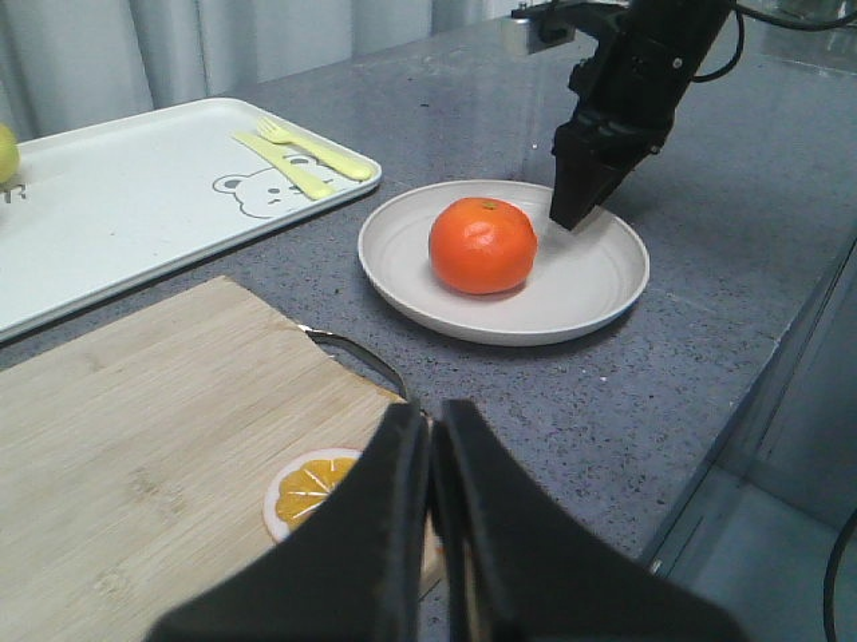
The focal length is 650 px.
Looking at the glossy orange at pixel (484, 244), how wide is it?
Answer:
0.072 meters.
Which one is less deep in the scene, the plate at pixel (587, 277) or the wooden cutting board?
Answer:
The wooden cutting board.
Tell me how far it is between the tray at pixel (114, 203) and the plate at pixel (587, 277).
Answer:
0.375 meters.
